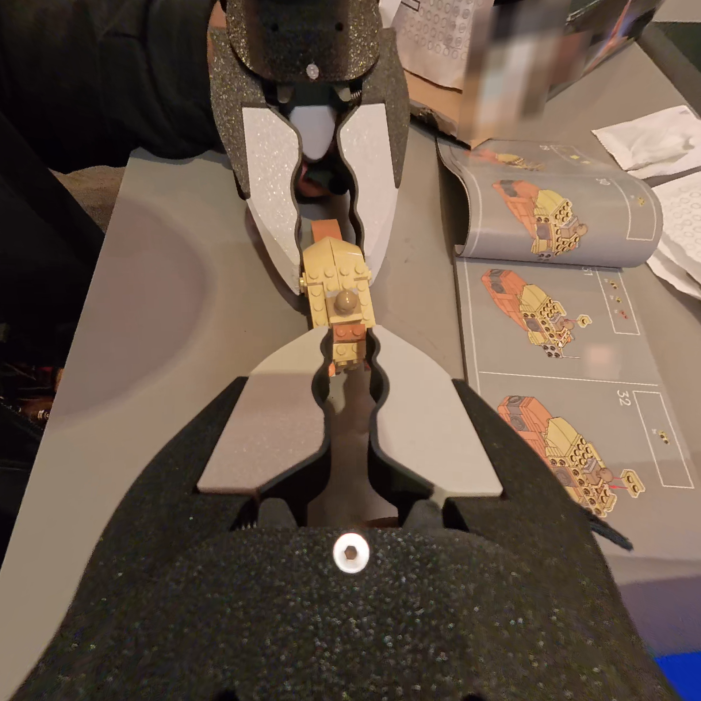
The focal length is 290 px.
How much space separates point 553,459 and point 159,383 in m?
0.236

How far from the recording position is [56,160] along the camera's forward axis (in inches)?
10.30

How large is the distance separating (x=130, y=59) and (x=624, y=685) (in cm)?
34.8

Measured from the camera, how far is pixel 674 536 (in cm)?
15.4

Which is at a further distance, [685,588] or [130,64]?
[130,64]

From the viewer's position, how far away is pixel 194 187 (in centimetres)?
24.2

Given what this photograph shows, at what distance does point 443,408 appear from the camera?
0.278 feet

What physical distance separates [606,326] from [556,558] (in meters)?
0.210

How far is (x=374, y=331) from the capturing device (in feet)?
0.392

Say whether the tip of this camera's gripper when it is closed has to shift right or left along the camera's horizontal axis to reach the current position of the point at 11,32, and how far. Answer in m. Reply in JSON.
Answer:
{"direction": "left", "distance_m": 0.231}

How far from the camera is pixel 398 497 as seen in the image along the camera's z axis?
7.2cm

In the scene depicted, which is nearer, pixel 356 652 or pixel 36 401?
pixel 356 652

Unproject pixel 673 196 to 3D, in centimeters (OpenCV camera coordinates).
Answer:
(25.9, -12.3, 23.6)

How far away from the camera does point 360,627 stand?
0.042m

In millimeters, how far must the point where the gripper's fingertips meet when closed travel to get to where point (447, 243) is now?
137

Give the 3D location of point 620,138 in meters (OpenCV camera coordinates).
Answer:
(0.257, -0.202, 0.281)

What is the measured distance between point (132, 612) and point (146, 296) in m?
0.206

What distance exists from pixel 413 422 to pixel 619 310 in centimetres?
22.0

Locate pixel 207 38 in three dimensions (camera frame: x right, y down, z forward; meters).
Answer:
(-0.091, -0.198, 0.187)

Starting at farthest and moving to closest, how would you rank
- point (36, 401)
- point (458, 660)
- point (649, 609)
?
point (36, 401) > point (649, 609) > point (458, 660)

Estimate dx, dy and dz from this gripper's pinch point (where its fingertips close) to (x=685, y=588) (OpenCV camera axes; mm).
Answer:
(169, 129, 4)

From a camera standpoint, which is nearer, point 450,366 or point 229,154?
point 229,154

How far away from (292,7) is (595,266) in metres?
0.246

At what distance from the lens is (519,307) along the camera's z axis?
20.5cm

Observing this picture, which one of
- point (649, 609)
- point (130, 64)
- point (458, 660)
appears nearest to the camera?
point (458, 660)

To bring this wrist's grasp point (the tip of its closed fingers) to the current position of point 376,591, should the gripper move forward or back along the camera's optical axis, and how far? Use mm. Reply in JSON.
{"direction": "back", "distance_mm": 99}

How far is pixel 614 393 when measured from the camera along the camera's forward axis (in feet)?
0.603
